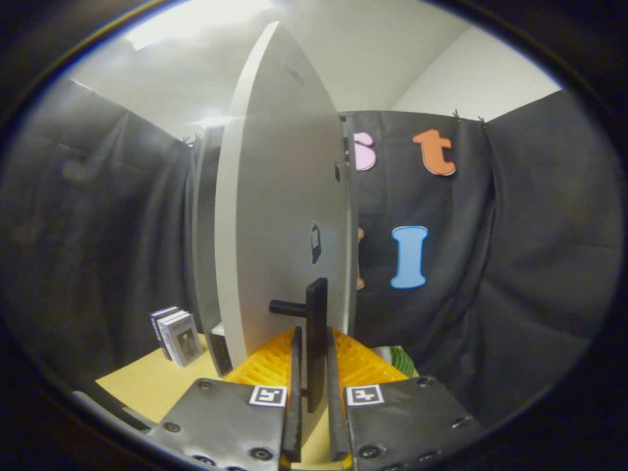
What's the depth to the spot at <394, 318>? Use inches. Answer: 31.3
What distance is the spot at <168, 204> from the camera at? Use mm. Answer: 931
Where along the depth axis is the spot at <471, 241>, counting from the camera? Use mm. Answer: 608
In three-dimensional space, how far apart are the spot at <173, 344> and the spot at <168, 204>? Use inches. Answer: 30.8
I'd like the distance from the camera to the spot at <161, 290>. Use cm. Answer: 83.9
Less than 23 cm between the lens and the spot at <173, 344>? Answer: no
